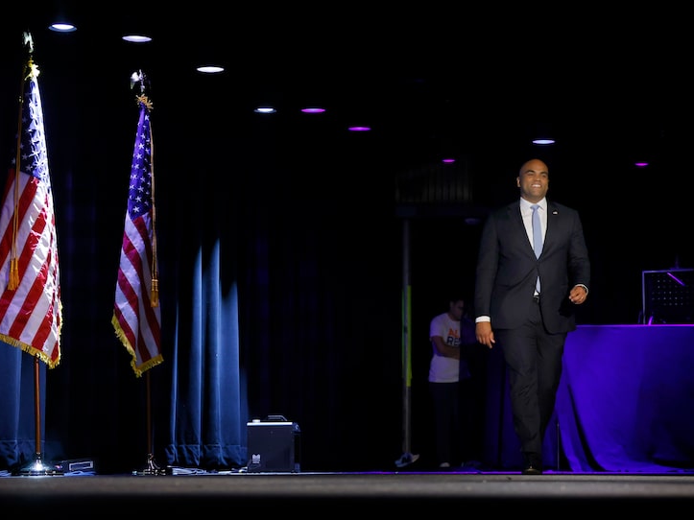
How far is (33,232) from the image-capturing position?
23.7 ft

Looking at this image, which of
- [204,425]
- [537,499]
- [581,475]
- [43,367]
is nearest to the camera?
[537,499]

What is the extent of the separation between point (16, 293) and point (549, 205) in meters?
3.06

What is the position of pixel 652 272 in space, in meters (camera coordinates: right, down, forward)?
(2.10, 0.09, 8.58)

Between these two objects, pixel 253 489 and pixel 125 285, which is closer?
pixel 253 489

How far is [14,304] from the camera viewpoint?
7.13m

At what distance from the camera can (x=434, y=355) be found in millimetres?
10810

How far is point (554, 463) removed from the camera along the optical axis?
8409 millimetres

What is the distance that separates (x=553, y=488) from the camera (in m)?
4.40

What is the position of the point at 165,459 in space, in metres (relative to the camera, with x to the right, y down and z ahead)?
(-1.32, 1.45, 9.10)

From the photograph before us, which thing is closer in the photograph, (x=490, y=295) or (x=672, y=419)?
(x=490, y=295)

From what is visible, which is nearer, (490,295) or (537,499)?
(537,499)

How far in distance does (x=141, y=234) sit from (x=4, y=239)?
3.99 feet

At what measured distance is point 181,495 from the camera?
399 cm

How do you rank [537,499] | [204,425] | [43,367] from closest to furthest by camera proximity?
[537,499]
[43,367]
[204,425]

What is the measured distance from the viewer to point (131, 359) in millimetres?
8513

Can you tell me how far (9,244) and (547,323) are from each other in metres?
3.10

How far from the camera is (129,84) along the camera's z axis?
8.80 m

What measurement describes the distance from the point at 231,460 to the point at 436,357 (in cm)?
218

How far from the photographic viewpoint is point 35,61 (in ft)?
26.7

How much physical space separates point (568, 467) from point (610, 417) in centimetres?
46

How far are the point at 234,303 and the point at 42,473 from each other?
3085 millimetres

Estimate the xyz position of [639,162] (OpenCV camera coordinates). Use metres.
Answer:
(2.84, -0.95, 12.08)
